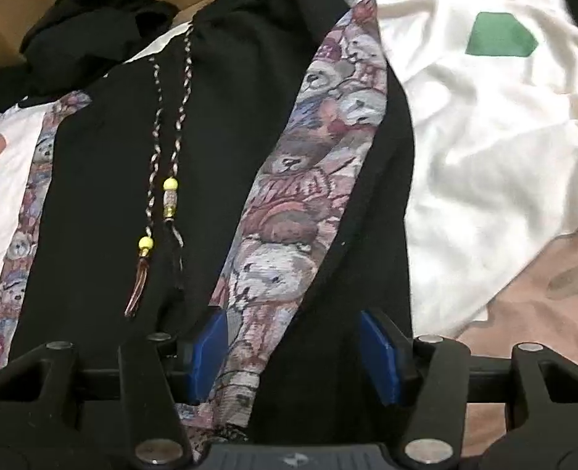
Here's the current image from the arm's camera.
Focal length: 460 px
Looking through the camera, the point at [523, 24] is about 10 inches away.
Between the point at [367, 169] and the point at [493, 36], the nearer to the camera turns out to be the point at [367, 169].
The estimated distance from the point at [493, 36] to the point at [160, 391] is 11 inches.
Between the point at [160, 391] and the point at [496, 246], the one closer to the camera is the point at [160, 391].
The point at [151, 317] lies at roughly 11 inches from the camera.
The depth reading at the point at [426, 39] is 11 inches.
